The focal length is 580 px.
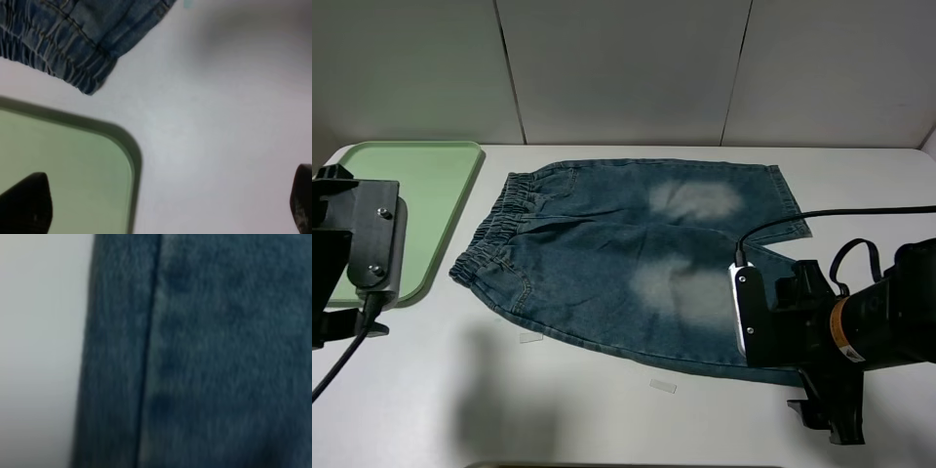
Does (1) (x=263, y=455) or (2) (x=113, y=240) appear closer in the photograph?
(2) (x=113, y=240)

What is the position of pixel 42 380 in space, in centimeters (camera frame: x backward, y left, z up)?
(-13.5, 2.6, -0.7)

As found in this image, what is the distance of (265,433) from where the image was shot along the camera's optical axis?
0.493 ft

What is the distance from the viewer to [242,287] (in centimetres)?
13.7

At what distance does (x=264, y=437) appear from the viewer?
0.494 ft

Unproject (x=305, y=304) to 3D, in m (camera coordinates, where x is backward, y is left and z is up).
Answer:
(-0.143, -0.037, 0.012)

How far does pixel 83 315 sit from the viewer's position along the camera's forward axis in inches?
5.25

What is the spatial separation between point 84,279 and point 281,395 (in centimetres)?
5.8

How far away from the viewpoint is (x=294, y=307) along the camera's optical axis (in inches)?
5.59

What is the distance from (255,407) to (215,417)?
11 mm

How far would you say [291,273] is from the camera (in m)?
0.140

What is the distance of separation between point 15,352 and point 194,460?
0.168ft

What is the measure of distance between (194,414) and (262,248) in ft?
0.143

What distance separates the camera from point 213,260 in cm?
13.4

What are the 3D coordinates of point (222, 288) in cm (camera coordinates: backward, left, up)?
(-13.6, -1.6, 1.5)

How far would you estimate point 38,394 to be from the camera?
0.136 meters

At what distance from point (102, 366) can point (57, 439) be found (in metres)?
0.022

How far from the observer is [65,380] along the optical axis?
0.137 m

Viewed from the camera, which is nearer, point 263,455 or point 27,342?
point 27,342

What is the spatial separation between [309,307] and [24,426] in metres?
0.074
